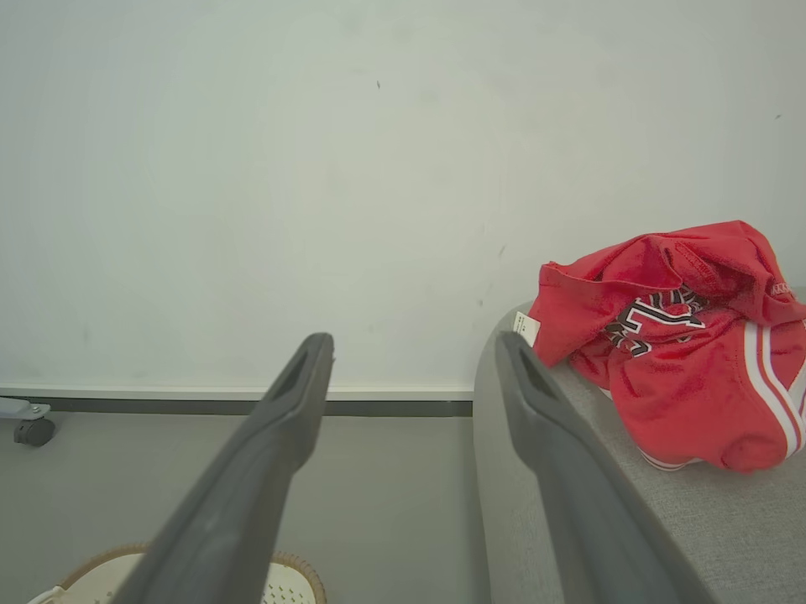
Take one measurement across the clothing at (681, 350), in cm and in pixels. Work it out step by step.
True size: about 15.6 cm
Opposite edges: (663, 234), (699, 460)
Apparent size = sqrt((699 - 663)^2 + (460 - 234)^2) = 229 px
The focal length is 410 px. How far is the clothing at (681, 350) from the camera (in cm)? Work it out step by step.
Depth = focal length * true size / apparent size = 410 * 15.6 / 229 = 27.9 cm
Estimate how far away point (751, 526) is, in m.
0.24
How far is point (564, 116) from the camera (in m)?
0.56
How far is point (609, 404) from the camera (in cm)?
34.2
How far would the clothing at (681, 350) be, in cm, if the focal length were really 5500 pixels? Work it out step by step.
Depth = focal length * true size / apparent size = 5500 * 15.6 / 229 = 374.7 cm
